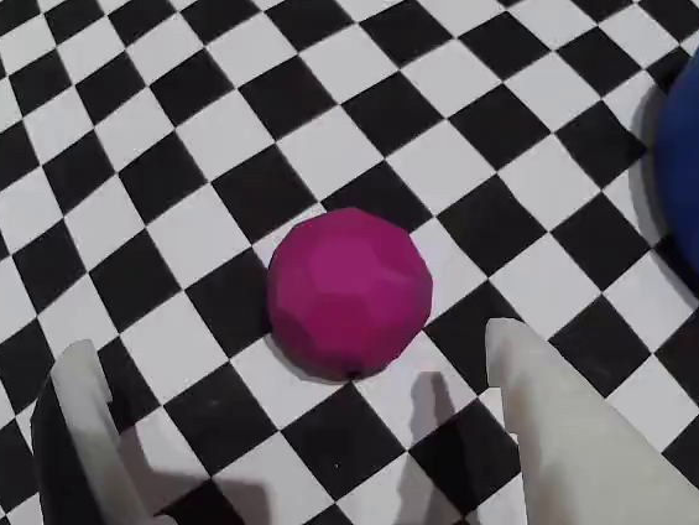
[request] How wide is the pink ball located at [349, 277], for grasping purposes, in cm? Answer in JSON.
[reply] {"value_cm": 3.2}
